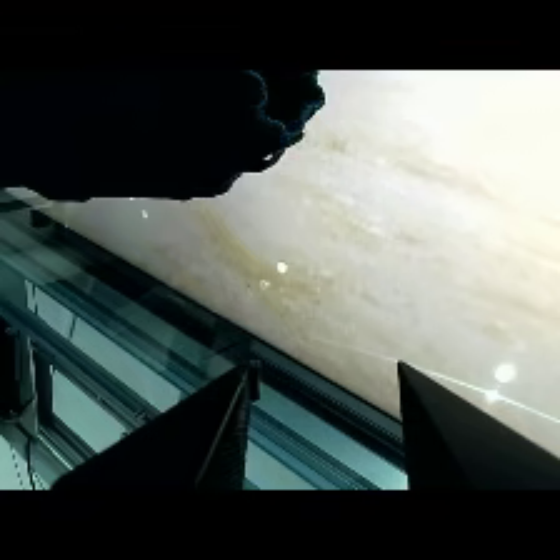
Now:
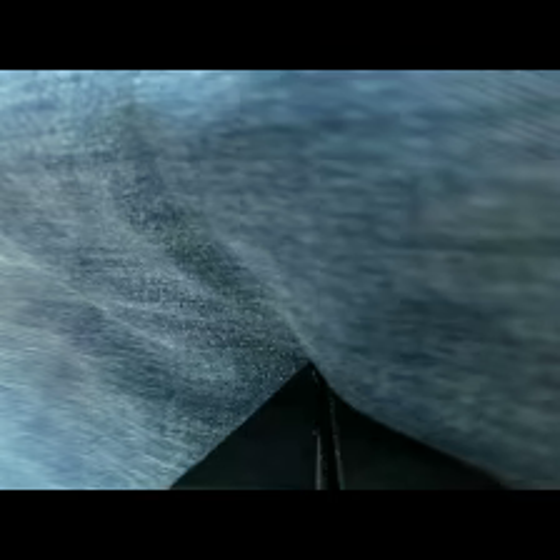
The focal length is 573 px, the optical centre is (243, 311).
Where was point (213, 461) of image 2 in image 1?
on the gripper
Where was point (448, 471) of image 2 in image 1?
on the gripper
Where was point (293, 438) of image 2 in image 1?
on the gripper
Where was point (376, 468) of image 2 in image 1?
on the gripper
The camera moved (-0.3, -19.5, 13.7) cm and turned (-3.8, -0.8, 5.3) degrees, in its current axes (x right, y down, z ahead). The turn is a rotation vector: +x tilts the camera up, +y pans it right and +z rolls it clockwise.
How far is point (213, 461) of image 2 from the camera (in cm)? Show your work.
Match in image 1: it moves with the camera, so can't triangulate
Depth by eye ≈ 10.5 cm
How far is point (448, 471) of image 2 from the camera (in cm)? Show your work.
Match in image 1: it moves with the camera, so can't triangulate
Depth by eye ≈ 10.1 cm
